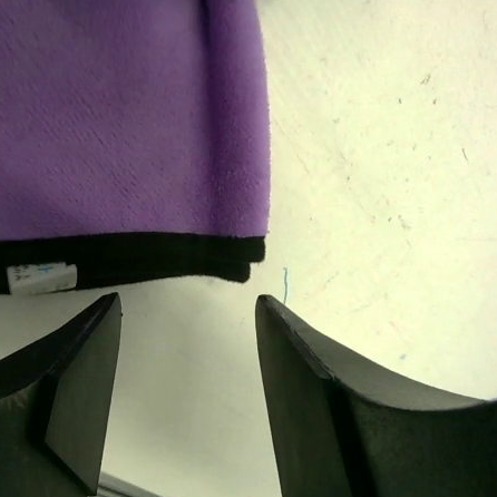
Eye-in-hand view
Which way should the gripper move sideways to get away from the small white label, left or right? Right
Hey, the place where the purple cloth at pixel (65, 107) is: how would the small white label at pixel (28, 280) have to move to get there, in the camera's left/right, up/down and forward/back? (Unit: centimeters) Right by 1.7 cm / up by 5.6 cm / back by 1.5 cm
